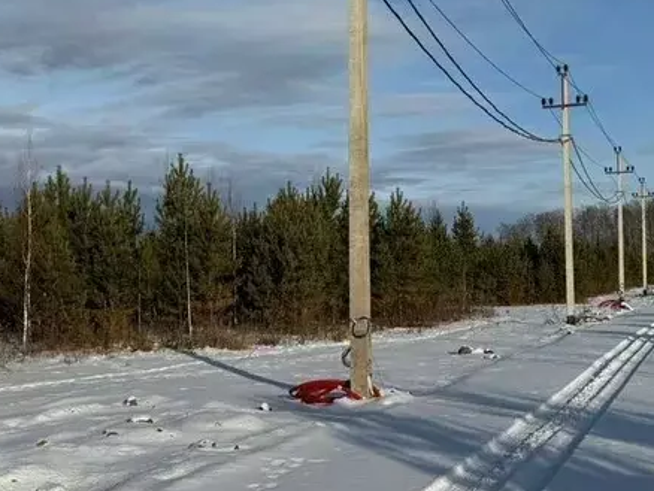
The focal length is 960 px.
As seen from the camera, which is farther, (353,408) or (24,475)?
(353,408)

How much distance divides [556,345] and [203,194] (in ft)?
37.9

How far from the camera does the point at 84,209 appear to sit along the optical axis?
28593 millimetres

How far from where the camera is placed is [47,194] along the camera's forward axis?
28.1m

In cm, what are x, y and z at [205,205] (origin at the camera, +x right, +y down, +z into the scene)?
(-376, -123, 2929)

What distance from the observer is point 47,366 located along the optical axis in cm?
2134

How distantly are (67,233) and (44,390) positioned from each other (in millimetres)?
12139

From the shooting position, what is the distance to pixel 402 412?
41.3 ft

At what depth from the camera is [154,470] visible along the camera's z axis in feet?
29.1

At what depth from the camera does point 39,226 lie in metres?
26.3

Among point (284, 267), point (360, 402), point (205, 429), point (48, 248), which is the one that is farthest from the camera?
point (284, 267)

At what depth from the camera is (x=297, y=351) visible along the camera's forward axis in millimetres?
25009

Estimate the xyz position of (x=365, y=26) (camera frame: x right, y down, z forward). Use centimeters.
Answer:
(53, -317, 1399)

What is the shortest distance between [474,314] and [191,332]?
22226 millimetres

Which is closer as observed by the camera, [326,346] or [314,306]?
[326,346]

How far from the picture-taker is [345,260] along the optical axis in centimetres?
3457

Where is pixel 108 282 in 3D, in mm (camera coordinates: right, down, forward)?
(-6603, 1127, 28512)

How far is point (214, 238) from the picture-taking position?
95.7 feet

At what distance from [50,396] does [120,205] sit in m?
14.6

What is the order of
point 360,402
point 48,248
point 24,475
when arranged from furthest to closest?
1. point 48,248
2. point 360,402
3. point 24,475

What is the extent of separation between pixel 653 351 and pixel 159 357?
11.2 meters

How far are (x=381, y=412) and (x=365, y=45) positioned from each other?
206 inches

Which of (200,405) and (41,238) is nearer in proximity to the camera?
(200,405)
